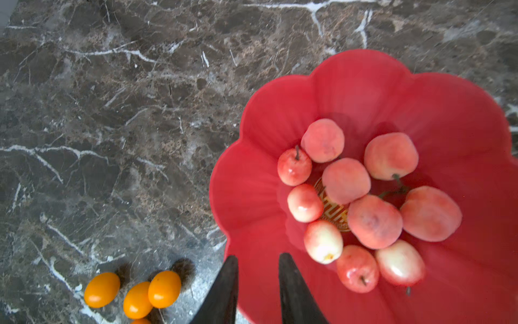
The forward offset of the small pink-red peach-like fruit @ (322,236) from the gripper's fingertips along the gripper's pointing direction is 0.06 m.
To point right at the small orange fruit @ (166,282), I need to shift 0.10 m to the left and 0.11 m down.
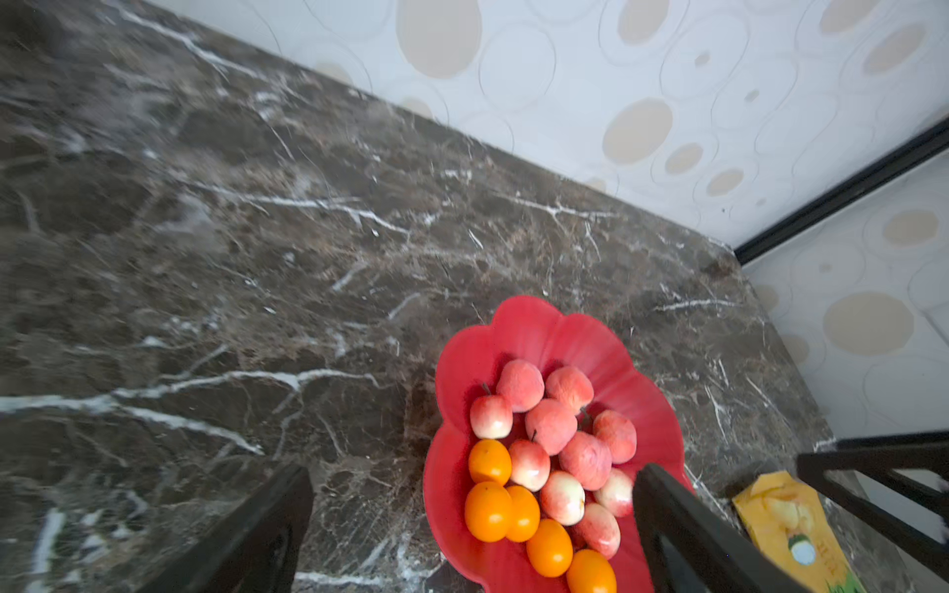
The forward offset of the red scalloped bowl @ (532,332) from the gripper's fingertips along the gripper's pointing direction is 0.22 m.
